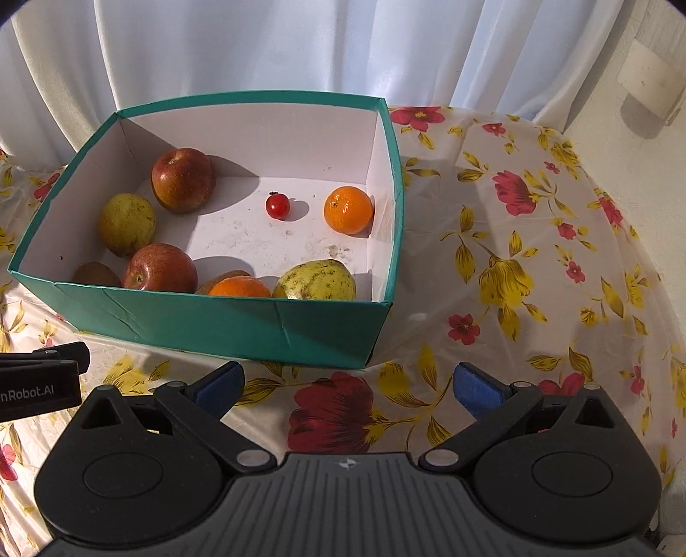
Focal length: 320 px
Measured from the camera, the speckled pear @ [317, 281] is 0.210 m away.
The distance between the lens and the cherry tomato @ [278, 206] is 0.290 m.
Of the orange @ [240, 287] and the white curtain @ [279, 47], the lower depth value goes to the orange.
The box @ [223, 330] has a depth from the camera of 0.179 m.
Between pixel [560, 351] and the bench @ [515, 266], the lens is nearest to pixel [560, 351].
From the lens, pixel [389, 151] is about 0.222 m away.
